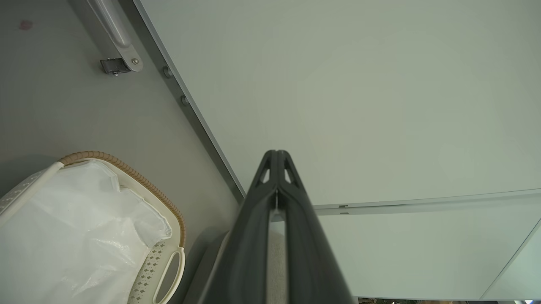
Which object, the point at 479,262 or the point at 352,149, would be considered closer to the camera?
the point at 352,149

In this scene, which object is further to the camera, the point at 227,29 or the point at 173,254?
the point at 227,29

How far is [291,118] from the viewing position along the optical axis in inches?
25.24

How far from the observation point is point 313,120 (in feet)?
2.07

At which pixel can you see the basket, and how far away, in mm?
(139, 181), 380 mm

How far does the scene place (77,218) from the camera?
1.138ft

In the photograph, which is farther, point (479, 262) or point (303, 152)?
point (479, 262)

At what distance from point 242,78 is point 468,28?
52.9 centimetres

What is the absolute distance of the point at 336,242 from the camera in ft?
3.37

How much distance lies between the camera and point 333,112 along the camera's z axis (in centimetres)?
60.4

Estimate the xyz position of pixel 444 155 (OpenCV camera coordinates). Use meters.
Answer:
(0.527, 0.031, 0.622)

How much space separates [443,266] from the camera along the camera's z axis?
1.00 meters

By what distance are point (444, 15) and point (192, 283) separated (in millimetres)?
914

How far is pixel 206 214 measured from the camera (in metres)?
0.76

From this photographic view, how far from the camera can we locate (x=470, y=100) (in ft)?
1.66

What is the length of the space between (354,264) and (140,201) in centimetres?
115.9

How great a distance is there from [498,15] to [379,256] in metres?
1.06

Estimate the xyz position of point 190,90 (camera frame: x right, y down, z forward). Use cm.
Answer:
(-25.3, -16.9, 63.6)
